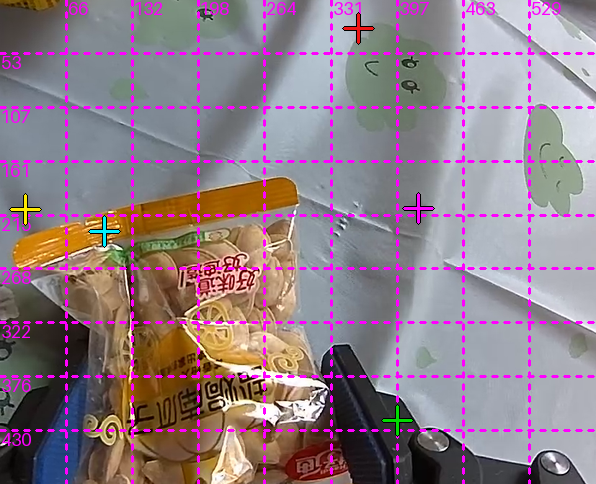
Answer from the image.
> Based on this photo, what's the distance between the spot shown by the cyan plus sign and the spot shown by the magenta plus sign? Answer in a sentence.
A string stretched from the spot shown by the cyan plus sign to the spot shown by the magenta plus sign would measure 10.7 centimetres.
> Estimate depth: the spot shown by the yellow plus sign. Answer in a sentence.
The spot shown by the yellow plus sign appears at a camera distance of 11.7 centimetres.
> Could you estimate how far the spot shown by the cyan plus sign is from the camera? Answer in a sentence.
From the viewpoint of this photo, the spot shown by the cyan plus sign is 10.6 centimetres away.
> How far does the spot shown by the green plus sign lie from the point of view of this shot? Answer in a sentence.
The distance from the camera to the spot shown by the green plus sign is 8.8 centimetres.
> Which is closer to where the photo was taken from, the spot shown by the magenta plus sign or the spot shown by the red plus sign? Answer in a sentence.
Of the spot shown by the magenta plus sign and the spot shown by the red plus sign, nearest the camera position is the spot shown by the magenta plus sign.
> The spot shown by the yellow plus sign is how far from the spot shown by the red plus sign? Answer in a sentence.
The vector from the spot shown by the red plus sign to the spot shown by the yellow plus sign has a length of 15.9 centimetres.
